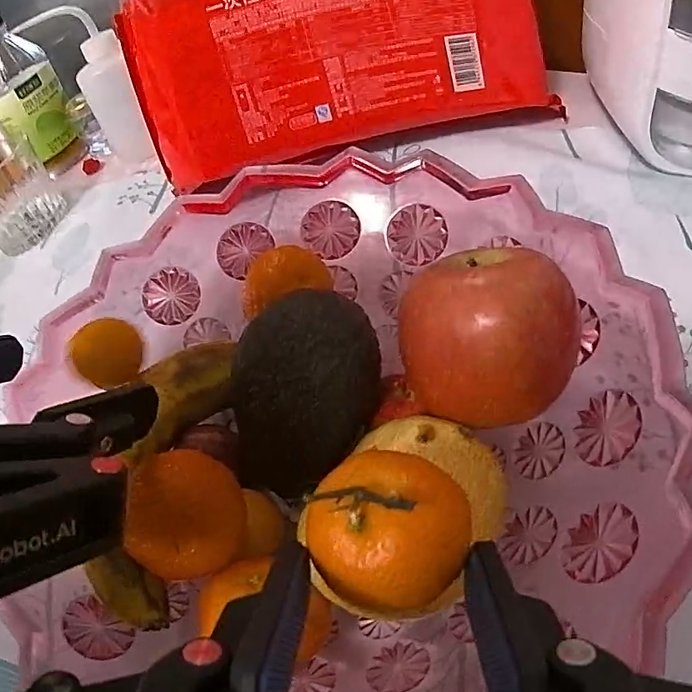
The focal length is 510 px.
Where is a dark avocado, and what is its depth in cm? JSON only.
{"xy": [308, 358], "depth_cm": 17.4}
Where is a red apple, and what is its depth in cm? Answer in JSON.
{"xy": [488, 320], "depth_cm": 15.6}
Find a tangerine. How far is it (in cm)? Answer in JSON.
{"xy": [183, 501], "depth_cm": 14.9}
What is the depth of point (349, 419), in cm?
18.3
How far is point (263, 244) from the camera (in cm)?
23.7
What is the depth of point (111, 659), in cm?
14.8
